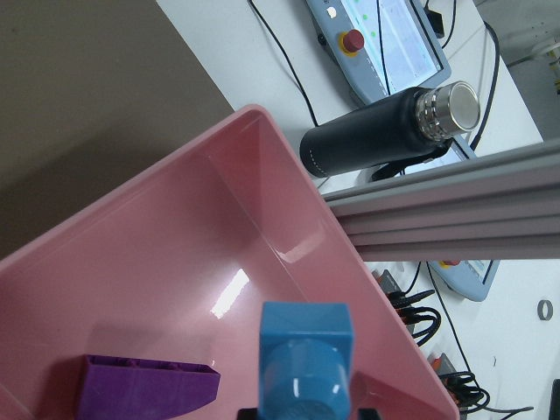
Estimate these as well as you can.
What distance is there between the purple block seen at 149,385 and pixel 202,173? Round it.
Around 17 cm.
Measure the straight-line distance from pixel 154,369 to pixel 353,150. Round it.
Around 31 cm.
